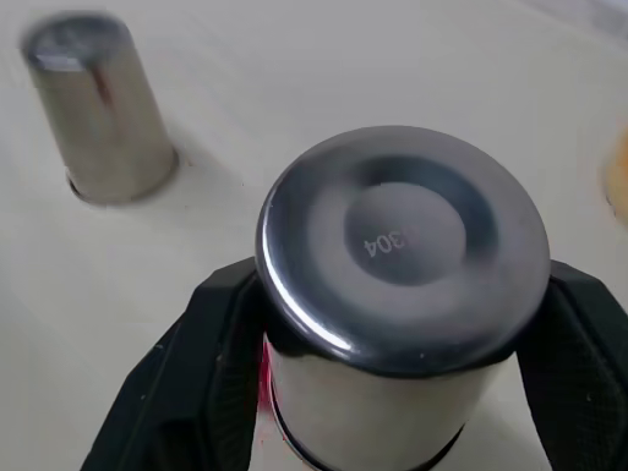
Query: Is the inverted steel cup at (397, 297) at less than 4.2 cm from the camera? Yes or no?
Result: No
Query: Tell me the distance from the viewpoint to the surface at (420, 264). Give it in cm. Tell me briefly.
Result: About 7.6 cm from the camera.
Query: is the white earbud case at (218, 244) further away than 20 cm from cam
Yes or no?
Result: I'd need a view that shows the white earbud case, and this one doesn't.
